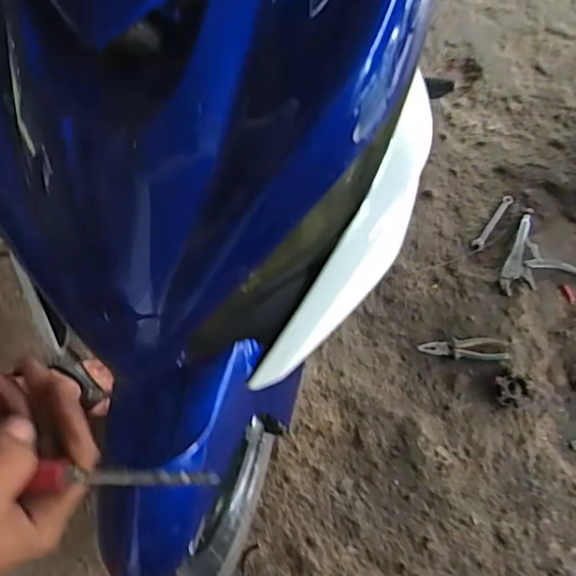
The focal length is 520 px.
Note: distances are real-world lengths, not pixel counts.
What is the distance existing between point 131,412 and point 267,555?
22.09 inches

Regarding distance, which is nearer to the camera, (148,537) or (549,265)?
(148,537)

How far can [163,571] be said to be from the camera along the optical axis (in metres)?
0.541

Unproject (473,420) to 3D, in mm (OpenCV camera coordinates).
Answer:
(352, 252, 978)

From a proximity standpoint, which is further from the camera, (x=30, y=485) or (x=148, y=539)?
(x=148, y=539)

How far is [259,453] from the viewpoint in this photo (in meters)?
0.923

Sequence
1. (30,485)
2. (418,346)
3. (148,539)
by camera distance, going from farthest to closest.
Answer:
(418,346) → (148,539) → (30,485)

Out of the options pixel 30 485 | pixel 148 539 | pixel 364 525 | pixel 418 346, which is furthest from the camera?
pixel 418 346

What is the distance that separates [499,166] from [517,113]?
6.48 inches

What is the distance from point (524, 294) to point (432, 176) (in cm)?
33.3

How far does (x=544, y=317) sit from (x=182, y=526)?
82.5cm

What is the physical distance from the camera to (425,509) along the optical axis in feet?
3.053

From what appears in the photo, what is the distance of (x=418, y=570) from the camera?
888 mm

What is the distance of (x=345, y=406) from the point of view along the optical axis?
3.296 feet

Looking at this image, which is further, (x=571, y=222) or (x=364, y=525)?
(x=571, y=222)

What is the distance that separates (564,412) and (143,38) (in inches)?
38.73

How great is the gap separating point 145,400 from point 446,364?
692 mm

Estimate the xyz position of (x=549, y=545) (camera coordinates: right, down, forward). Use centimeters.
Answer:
(45.1, 44.5, 89.0)

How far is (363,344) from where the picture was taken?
105.6 cm

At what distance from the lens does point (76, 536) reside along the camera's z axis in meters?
0.932

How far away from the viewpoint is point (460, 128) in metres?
1.241

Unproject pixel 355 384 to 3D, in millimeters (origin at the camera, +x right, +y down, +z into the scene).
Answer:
(132, 191, 1018)

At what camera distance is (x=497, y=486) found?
94.0cm
